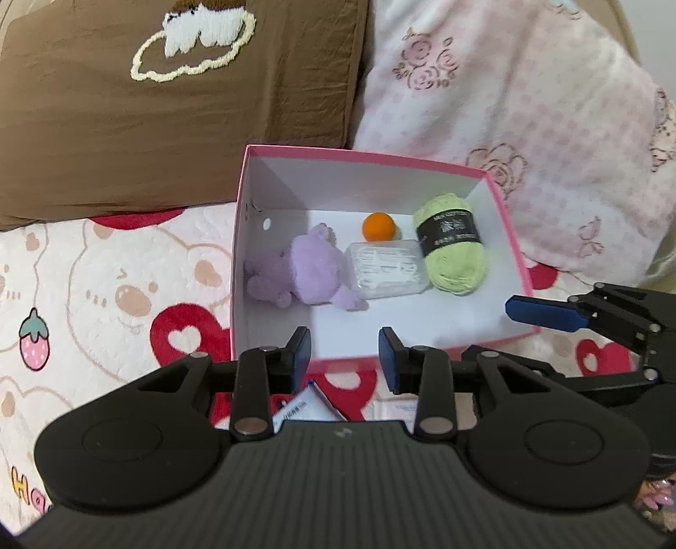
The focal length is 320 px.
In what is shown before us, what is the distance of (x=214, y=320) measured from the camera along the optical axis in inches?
12.15

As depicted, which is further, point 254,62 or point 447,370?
point 254,62

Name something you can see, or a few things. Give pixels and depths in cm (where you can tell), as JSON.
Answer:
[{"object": "blanket", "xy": [528, 110], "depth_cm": 30.5}, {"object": "orange ball", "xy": [379, 227], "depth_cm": 36.2}, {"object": "box", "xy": [371, 158], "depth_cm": 31.6}, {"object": "clear plastic case", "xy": [389, 268]}, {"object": "pale green yarn skein", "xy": [454, 258], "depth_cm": 33.3}, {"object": "brown pillow", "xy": [169, 105], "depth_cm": 27.0}]

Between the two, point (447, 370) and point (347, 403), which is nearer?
point (447, 370)

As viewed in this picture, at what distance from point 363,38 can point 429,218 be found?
239 mm

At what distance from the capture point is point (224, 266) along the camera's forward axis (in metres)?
0.337

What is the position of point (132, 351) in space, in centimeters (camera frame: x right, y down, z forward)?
(-22.3, 9.7, 27.2)

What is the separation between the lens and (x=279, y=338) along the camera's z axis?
0.314 meters

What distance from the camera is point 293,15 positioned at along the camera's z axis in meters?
0.244

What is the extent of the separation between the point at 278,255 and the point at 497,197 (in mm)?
258

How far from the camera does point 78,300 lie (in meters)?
0.277

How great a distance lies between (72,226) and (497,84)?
559 mm

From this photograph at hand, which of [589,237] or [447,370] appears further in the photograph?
[589,237]

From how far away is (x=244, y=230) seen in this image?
29.9cm

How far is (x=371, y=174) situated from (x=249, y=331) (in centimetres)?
21.2

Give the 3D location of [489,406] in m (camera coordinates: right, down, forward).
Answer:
(0.038, 0.038, 0.068)

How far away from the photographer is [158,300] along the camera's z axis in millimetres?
303

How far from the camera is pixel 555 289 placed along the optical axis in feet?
1.383
